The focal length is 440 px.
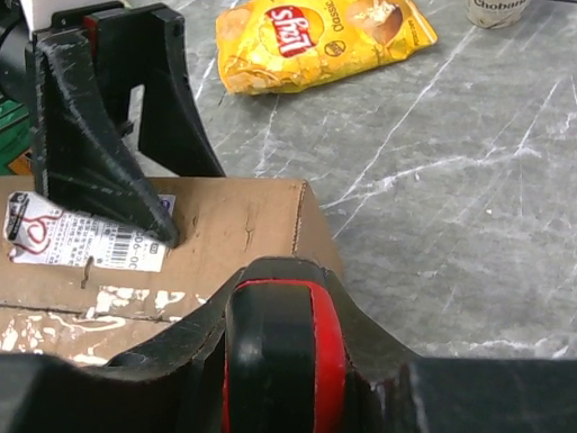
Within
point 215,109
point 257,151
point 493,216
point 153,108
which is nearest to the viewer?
point 153,108

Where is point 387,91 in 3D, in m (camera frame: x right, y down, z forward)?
(0.112, -0.141, 0.498)

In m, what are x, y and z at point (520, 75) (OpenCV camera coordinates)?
(0.248, -0.151, 0.466)

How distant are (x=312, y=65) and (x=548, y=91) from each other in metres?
0.252

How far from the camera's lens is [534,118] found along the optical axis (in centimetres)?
44.3

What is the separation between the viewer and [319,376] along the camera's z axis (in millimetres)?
74

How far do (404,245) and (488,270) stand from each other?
0.259 ft

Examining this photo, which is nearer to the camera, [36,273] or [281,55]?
[36,273]

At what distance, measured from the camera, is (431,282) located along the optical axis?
40.4 cm

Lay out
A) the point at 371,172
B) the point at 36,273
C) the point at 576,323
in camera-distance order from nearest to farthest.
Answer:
the point at 36,273, the point at 576,323, the point at 371,172

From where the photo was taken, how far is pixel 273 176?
1.609ft

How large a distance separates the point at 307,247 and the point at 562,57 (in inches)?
15.41

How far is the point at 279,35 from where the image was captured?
1.741 feet

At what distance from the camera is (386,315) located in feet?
1.319

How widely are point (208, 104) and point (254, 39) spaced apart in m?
0.095

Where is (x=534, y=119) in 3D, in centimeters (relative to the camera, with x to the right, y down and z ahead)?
(25.1, -9.9, 44.3)

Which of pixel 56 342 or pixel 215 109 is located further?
pixel 215 109

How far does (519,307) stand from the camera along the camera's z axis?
0.378 m

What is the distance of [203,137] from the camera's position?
0.964ft

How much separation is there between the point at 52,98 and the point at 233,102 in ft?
1.102

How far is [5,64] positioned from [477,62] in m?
0.445

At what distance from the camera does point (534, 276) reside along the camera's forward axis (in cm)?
38.5

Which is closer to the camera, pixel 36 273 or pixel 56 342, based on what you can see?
pixel 56 342
